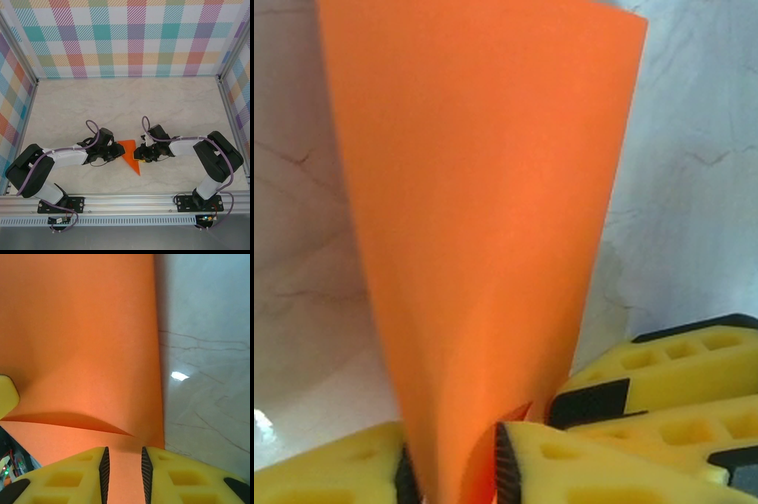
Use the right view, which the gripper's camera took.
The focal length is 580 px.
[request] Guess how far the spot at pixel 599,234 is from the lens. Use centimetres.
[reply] 15.8 cm
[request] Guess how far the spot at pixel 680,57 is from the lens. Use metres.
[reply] 0.164 m
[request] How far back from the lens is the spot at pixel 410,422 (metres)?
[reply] 0.093 m
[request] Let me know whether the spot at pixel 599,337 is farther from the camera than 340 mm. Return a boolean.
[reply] false
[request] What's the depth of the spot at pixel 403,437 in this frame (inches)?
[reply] 3.2 in
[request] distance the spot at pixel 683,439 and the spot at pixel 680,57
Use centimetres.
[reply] 10.2 cm
